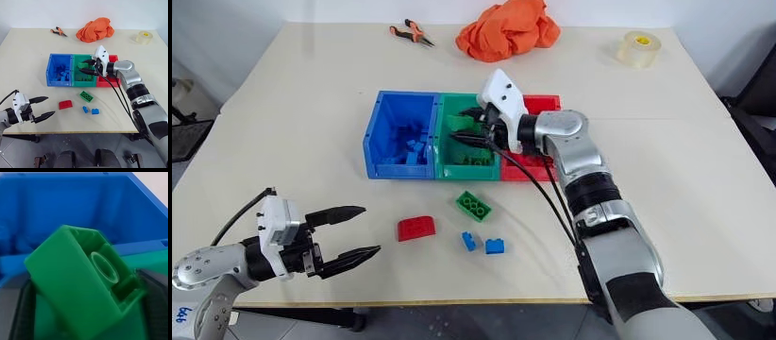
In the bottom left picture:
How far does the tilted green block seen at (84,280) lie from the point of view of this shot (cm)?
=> 8.0
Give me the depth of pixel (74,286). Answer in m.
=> 0.082
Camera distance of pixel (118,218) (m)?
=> 0.291
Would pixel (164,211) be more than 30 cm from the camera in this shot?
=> Nope
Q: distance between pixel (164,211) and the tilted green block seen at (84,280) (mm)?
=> 173
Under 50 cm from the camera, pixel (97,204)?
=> Yep
